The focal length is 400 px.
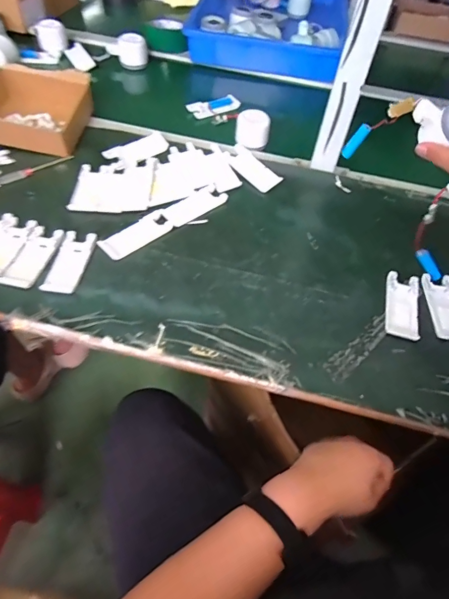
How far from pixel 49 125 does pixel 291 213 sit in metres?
0.46

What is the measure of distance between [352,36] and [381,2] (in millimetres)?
46

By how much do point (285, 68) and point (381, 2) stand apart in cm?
40.2

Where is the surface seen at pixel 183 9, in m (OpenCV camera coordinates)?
(-0.112, -0.784, 1.072)

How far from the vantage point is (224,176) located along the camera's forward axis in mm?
656

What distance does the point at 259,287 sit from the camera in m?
0.53

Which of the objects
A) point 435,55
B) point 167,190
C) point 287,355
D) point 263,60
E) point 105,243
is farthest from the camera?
point 435,55

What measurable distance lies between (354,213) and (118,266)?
37.6 centimetres

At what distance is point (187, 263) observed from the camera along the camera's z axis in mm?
556

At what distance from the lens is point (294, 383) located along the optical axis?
45.7cm

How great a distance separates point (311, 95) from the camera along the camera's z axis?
2.869 feet

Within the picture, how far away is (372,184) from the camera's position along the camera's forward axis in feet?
2.16

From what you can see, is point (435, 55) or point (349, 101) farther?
point (435, 55)

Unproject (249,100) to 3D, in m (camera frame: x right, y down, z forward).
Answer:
(0.057, -0.464, 0.925)

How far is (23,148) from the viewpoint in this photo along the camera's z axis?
664 millimetres

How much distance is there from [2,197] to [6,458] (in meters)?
0.76

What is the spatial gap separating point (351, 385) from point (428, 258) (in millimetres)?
228

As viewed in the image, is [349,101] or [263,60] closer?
[349,101]

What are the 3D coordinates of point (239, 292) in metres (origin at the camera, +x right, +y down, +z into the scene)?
(0.020, -0.009, 0.528)

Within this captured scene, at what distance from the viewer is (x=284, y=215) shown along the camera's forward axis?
62.1 cm

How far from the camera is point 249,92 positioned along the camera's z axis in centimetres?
91.4

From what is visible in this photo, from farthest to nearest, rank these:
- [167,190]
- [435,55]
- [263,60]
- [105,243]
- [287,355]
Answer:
[435,55] → [263,60] → [167,190] → [105,243] → [287,355]
